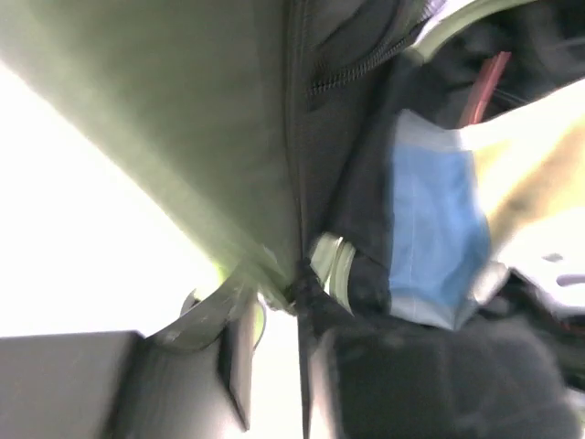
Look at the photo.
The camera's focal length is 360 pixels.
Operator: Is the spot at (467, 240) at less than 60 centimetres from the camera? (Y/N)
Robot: Y
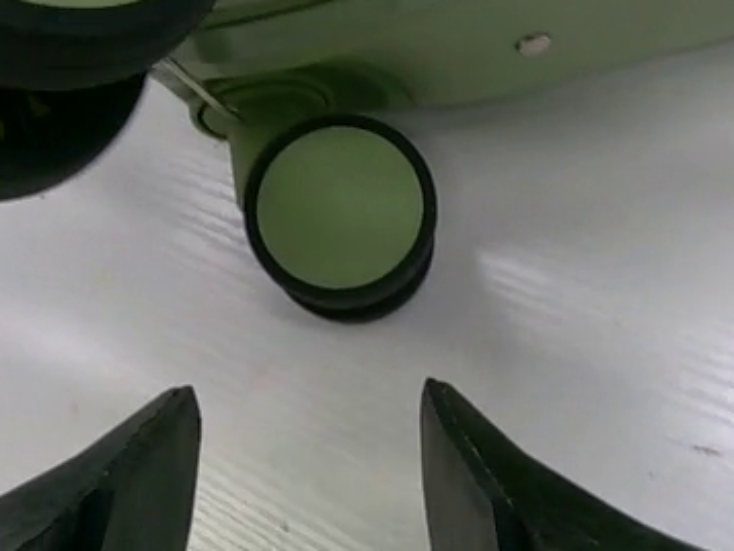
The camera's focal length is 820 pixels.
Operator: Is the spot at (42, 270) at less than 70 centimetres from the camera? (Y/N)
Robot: Y
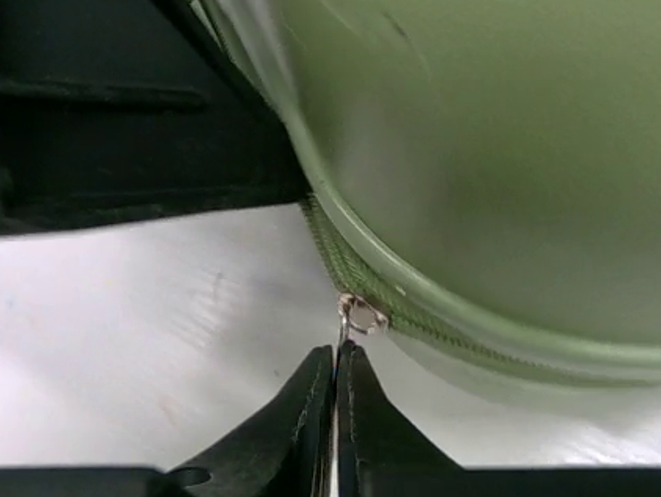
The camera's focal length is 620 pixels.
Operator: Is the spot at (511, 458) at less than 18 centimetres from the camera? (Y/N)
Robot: N
